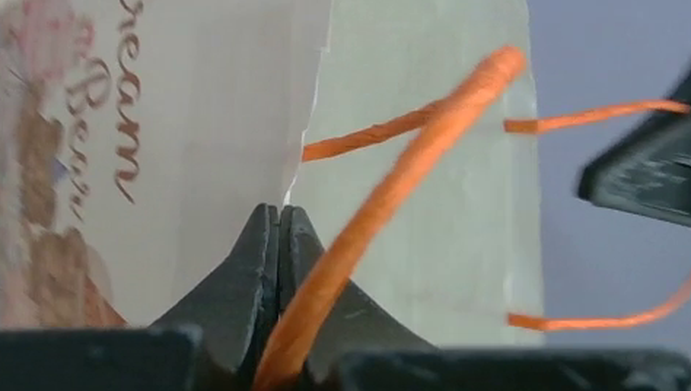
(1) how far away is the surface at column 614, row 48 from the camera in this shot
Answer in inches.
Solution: I'd estimate 30 in.
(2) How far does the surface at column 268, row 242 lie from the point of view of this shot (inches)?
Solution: It's 5 in away.
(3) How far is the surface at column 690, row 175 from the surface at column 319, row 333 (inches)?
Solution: My estimate is 9 in.
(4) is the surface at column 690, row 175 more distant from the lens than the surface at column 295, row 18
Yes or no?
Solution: yes
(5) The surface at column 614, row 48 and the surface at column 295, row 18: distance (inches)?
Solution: ~27 in
